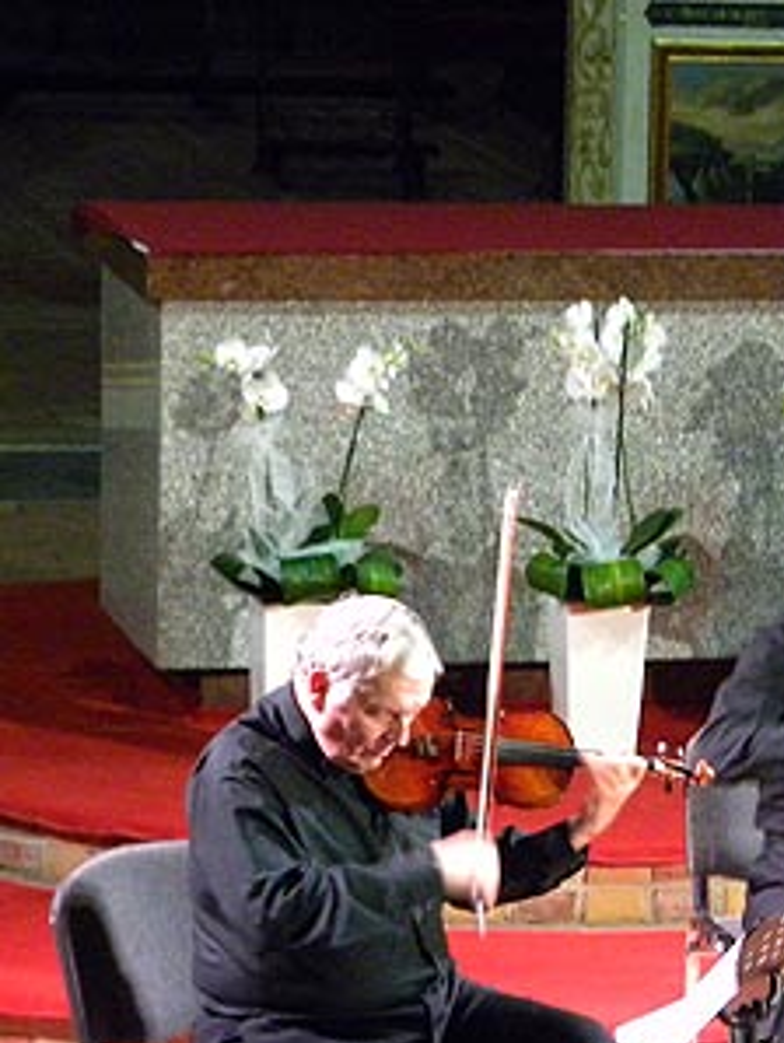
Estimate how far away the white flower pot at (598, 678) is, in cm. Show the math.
Edge pixels: (608, 607), (609, 754)
Physical size ≈ 30.1 cm
Size in the image = √((609 − 608)² + (754 − 607)²) = 147 px
Focal length ≈ 5740 px
Distance = focal length × physical size ÷ size in the image = 5740 × 30.1 ÷ 147 = 1175.3 cm
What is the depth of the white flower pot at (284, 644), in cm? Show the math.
Edge pixels: (302, 602), (252, 703)
Physical size ≈ 22.9 cm
Size in the image = √((302 − 252)² + (703 − 602)²) = 113 px
Distance = focal length × physical size ÷ size in the image = 5740 × 22.9 ÷ 113 = 1163.2 cm
